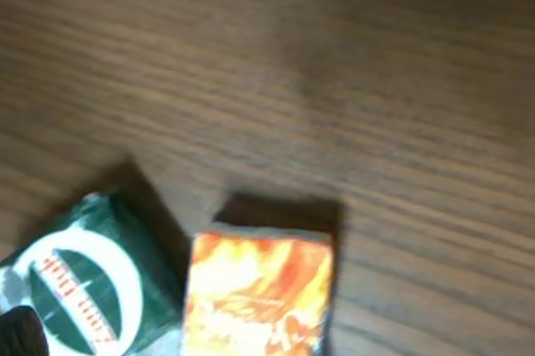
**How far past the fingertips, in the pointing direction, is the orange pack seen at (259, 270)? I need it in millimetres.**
approximately 81mm

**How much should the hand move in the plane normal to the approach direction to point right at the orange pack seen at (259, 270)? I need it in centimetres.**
left 1.1cm, then down 4.8cm

